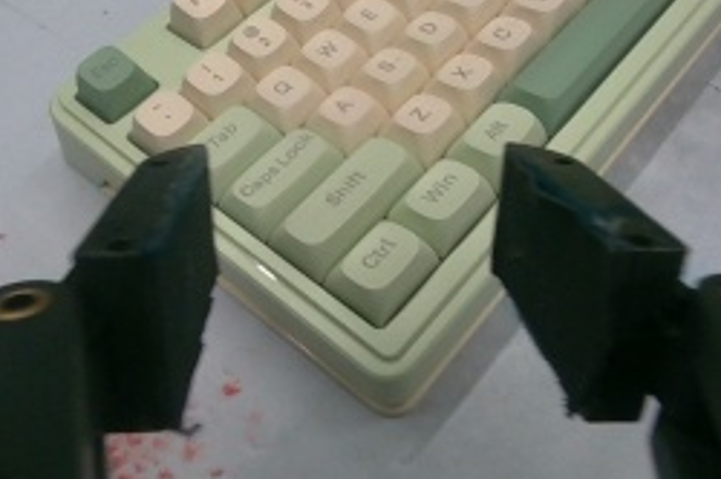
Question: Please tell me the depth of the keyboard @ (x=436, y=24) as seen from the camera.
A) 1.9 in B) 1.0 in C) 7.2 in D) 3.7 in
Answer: C) 7.2 in

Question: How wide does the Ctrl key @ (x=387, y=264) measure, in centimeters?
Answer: 2.1 cm.

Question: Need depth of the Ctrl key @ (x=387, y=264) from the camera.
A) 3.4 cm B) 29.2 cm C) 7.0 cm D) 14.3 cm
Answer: D) 14.3 cm

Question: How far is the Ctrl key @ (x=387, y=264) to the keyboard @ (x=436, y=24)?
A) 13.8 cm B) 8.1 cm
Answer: B) 8.1 cm

